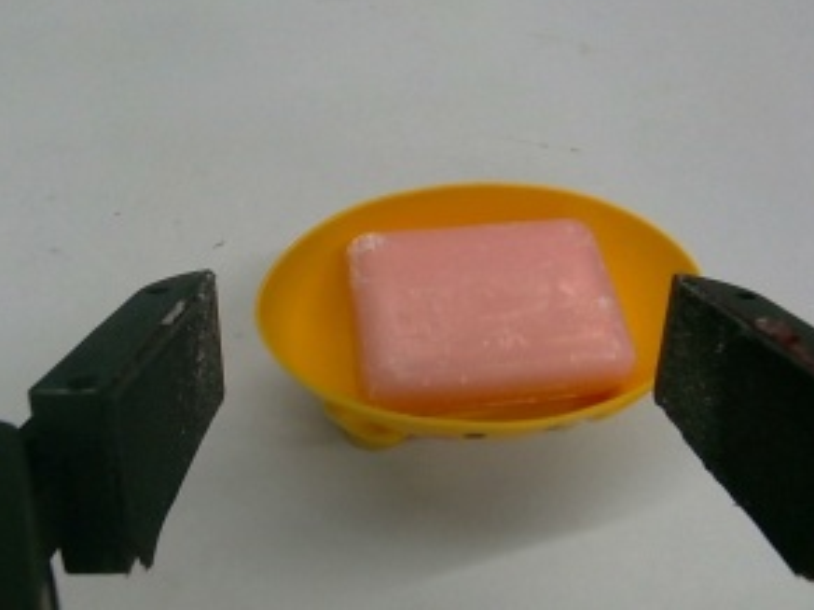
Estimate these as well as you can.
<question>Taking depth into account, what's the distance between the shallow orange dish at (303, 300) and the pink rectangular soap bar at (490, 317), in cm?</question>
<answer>5.5 cm</answer>
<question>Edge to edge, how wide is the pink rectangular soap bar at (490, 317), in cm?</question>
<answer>7.2 cm</answer>
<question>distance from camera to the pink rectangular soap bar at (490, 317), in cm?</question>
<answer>16.5 cm</answer>
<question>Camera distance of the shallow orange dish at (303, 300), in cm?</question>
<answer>17.9 cm</answer>
